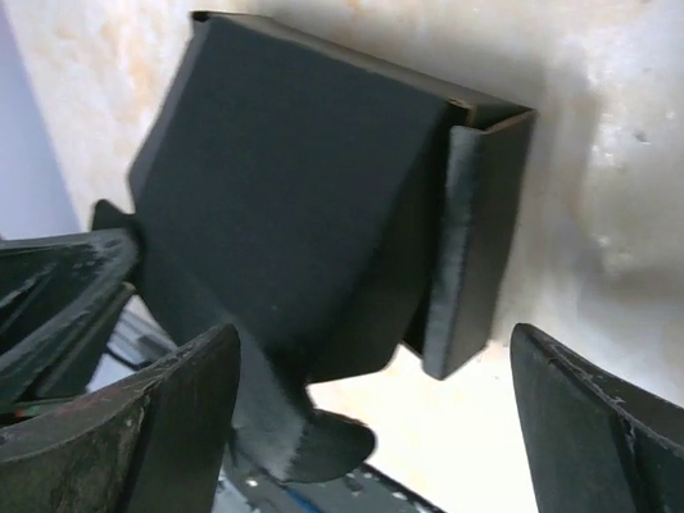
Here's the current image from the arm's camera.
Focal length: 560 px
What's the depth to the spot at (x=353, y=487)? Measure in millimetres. 300 mm, roughly.
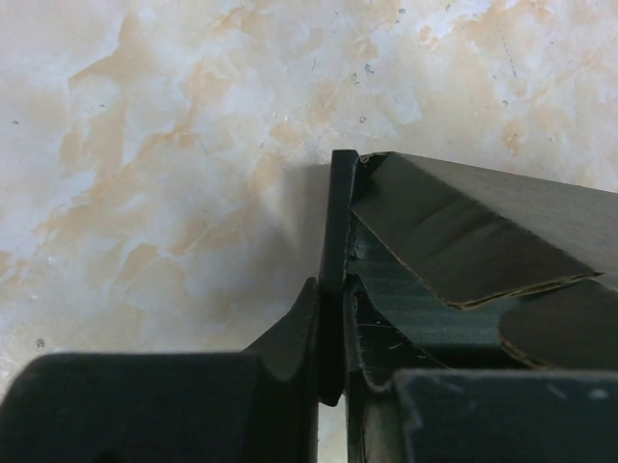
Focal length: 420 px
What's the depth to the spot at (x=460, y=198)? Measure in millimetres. 108 mm, roughly.
